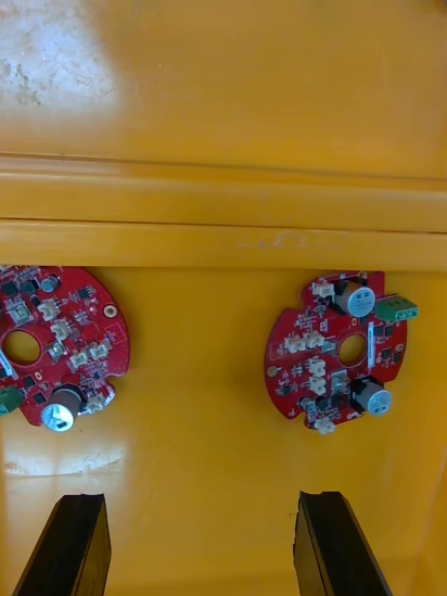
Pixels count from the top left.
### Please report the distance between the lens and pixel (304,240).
15.5 centimeters

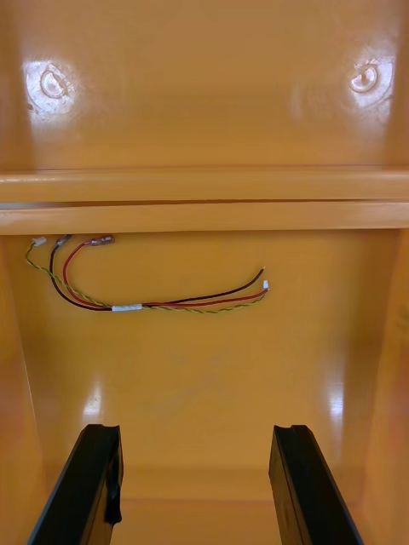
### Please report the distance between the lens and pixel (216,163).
23.7 centimeters

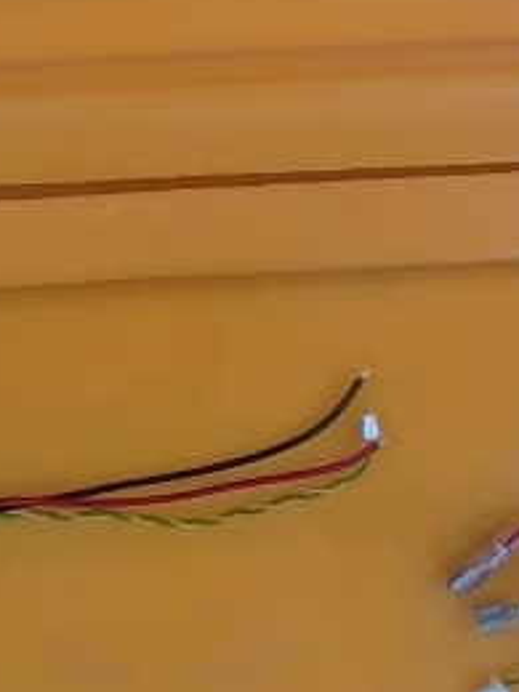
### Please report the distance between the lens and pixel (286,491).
26.2 centimeters

